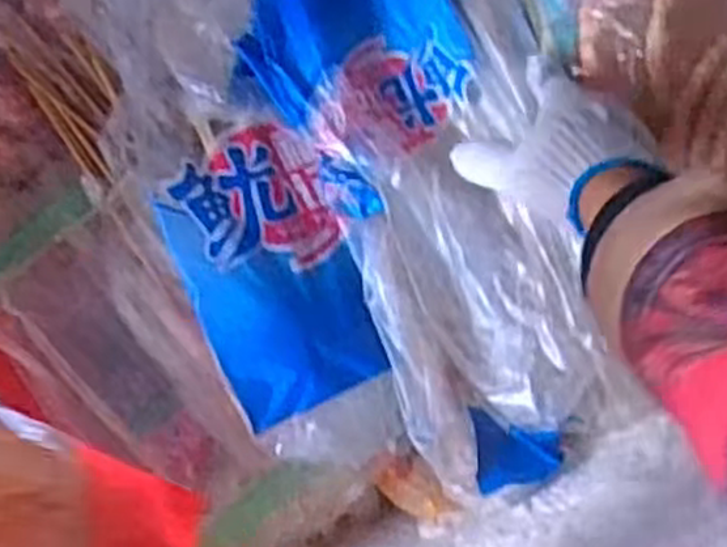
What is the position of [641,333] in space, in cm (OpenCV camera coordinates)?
(11.1, 2.4, 39.3)

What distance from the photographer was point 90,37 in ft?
2.062

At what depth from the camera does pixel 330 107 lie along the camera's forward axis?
0.612 metres

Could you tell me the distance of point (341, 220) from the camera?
61.8 centimetres

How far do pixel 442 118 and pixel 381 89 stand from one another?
44mm

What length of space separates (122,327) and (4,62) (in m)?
0.179

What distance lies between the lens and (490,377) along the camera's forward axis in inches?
24.08

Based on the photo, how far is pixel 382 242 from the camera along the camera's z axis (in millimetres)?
611

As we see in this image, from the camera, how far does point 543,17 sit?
0.634m

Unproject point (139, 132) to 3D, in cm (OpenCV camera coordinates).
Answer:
(-13.7, -8.5, 61.0)

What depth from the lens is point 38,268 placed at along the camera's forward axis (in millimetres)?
612

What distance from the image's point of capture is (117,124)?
24.25 inches

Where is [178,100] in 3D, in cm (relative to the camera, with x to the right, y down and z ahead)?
(-11.4, -10.6, 61.6)

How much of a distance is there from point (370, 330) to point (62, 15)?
283 mm

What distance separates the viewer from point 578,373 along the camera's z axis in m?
0.598

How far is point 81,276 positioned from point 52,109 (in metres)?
0.106

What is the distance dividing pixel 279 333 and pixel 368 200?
0.098 metres
